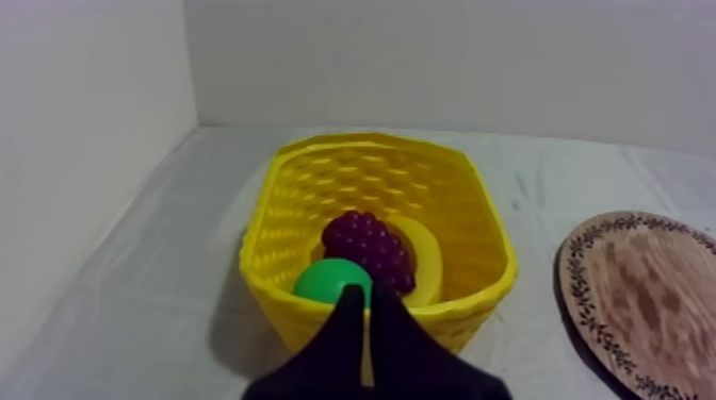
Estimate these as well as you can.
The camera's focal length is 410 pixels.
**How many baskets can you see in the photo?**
Just one

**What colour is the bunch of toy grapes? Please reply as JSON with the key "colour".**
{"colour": "purple"}

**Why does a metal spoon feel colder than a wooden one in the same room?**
Metal conducts heat away from your hand faster than wood does, so it feels colder even at the same temperature.

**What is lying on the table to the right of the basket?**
A round wooden board with a dark leafy pattern around its rim is to the right of the basket.

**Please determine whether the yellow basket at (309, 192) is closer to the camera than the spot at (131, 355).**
No

